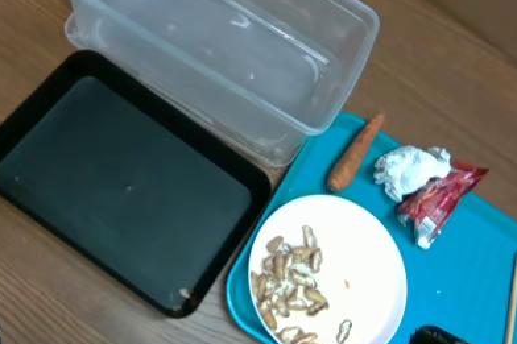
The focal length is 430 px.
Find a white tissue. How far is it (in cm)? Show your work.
Pixel: (408, 165)
Edges: (381, 184), (445, 149)
Apparent size = sqrt((445 - 381)^2 + (184 - 149)^2) = 73 px
Actual size: about 8.9 cm
Distance = focal length * actual size / apparent size = 430 * 8.9 / 73 = 52.4 cm
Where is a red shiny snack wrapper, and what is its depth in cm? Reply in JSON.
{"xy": [429, 207], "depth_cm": 51.5}
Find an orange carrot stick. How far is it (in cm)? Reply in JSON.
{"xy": [343, 174], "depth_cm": 50.5}
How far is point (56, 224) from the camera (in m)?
0.449
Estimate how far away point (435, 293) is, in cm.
51.3
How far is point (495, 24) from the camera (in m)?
0.624
